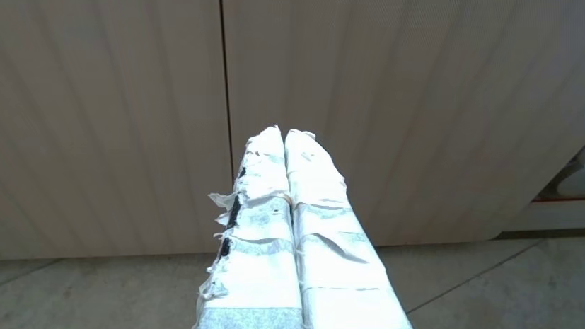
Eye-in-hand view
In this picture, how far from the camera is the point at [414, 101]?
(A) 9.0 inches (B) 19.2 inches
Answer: (B)
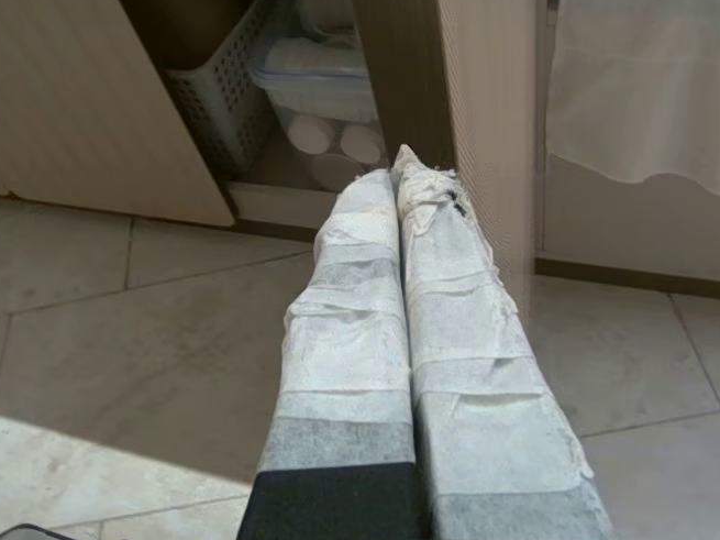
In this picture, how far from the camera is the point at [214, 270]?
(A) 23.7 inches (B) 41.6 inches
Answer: (B)
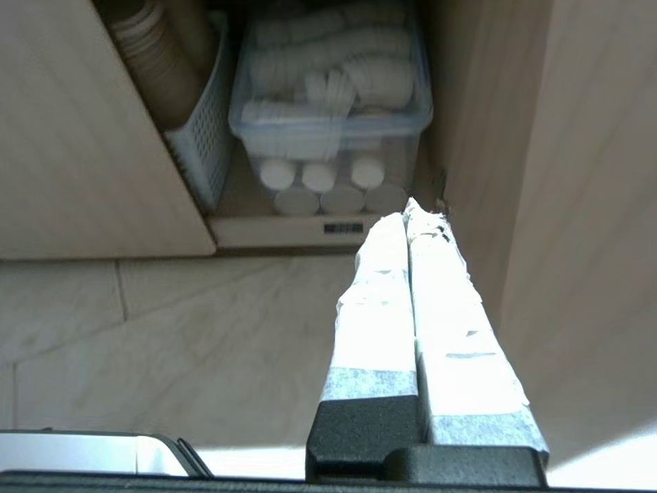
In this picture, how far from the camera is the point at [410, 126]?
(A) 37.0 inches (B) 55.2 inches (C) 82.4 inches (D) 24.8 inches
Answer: (D)
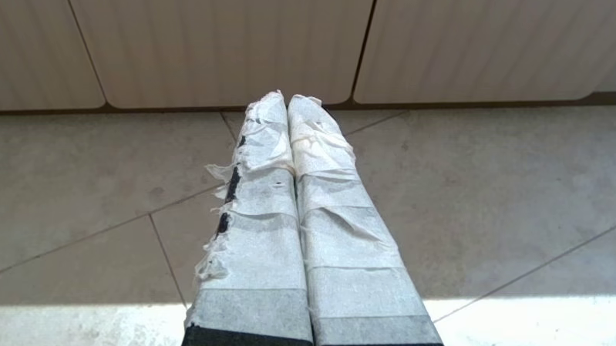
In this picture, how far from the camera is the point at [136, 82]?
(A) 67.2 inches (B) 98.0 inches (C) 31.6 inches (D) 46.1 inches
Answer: (C)
